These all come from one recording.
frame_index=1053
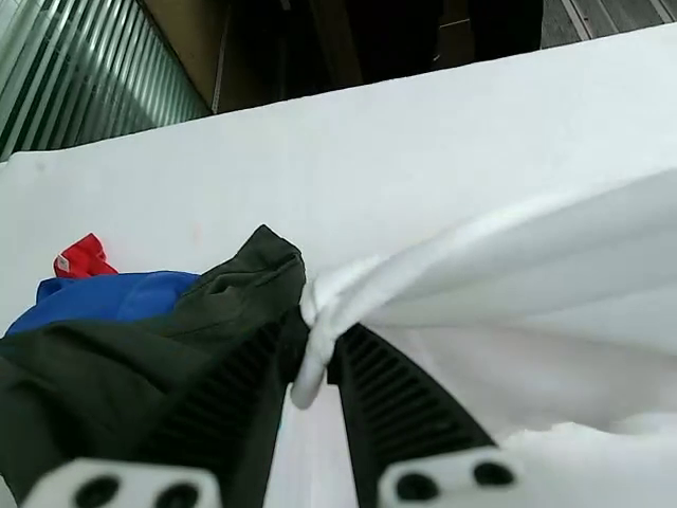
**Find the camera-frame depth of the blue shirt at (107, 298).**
39.6 centimeters

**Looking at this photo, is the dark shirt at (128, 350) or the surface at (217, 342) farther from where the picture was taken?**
The surface at (217, 342)

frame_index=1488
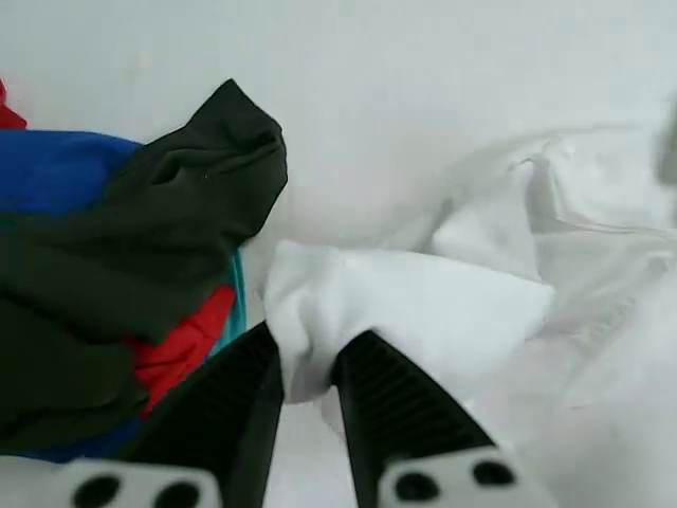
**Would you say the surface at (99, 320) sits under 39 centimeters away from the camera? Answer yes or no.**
Yes

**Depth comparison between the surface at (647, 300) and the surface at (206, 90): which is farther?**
The surface at (206, 90)

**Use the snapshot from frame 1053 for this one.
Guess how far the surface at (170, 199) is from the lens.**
51.1 centimeters

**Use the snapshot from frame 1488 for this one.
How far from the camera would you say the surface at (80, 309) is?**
20.9 centimeters

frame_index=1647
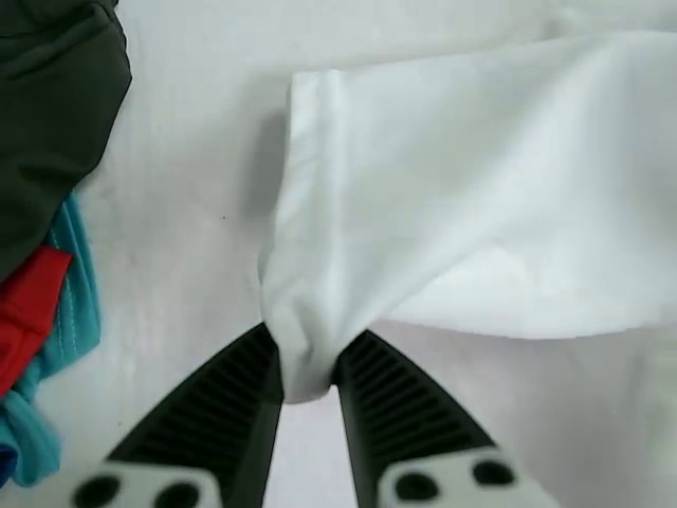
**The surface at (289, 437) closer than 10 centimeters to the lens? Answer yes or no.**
No

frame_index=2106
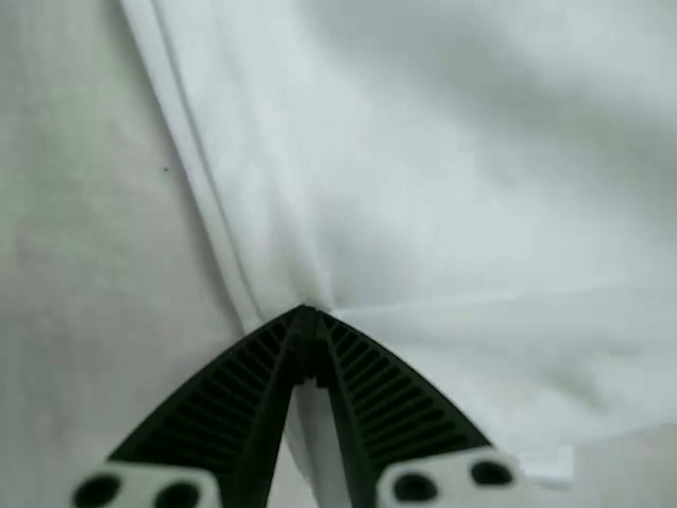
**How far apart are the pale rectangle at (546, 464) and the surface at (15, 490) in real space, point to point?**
15.2 centimeters

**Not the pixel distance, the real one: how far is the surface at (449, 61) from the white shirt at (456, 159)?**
2.4 centimeters

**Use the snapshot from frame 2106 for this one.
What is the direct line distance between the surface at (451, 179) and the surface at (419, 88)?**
2.4 centimeters

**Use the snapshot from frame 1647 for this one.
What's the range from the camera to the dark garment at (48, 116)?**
19.0 centimeters

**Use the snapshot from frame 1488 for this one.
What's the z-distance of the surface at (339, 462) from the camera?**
28.7 centimeters

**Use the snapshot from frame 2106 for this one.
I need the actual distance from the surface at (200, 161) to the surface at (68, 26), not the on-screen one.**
4.5 centimeters

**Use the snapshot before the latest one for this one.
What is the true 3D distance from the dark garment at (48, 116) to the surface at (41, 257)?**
5.6 centimeters

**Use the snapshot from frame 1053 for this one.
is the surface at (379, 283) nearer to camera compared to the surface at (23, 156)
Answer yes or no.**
Yes

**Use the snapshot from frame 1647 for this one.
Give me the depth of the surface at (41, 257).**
19.4 centimeters

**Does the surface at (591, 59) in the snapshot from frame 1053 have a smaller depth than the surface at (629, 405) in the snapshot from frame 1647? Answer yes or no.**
No

